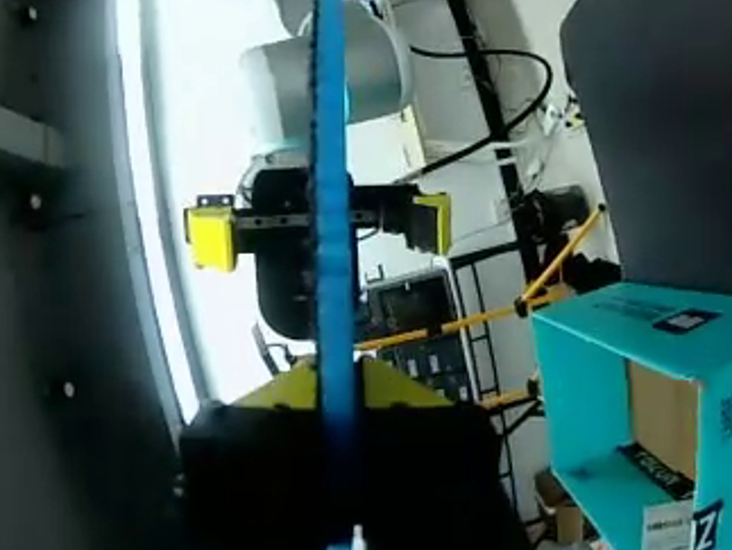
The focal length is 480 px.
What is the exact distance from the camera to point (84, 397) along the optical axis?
308.5 cm

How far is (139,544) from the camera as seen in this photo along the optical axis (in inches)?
122.79

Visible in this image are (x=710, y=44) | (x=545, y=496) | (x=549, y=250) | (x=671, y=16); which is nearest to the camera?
(x=710, y=44)

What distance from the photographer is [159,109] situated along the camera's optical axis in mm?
3115

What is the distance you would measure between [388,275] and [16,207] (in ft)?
8.76

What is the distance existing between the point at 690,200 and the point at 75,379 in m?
3.73

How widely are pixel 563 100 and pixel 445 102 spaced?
3.623 feet

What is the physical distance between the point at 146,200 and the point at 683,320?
309.4cm

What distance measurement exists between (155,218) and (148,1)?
5.951ft

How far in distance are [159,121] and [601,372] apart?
3.33 m

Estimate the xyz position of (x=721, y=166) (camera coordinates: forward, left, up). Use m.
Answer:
(0.371, -0.358, 0.088)

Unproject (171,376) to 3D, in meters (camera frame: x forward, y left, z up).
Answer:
(2.962, 1.275, -0.721)

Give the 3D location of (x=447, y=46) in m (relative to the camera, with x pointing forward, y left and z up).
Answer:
(3.130, -0.614, 1.628)

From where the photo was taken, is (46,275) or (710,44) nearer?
(710,44)

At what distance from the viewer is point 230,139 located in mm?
3129

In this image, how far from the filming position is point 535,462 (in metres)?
3.26

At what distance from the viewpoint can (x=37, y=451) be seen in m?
2.48

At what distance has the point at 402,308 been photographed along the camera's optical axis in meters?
2.82

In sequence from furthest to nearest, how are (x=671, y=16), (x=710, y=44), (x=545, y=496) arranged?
(x=545, y=496) > (x=671, y=16) > (x=710, y=44)

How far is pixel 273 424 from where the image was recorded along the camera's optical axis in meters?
0.08

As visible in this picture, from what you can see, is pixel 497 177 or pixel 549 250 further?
pixel 497 177

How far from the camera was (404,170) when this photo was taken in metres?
3.12

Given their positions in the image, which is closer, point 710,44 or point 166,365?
point 710,44
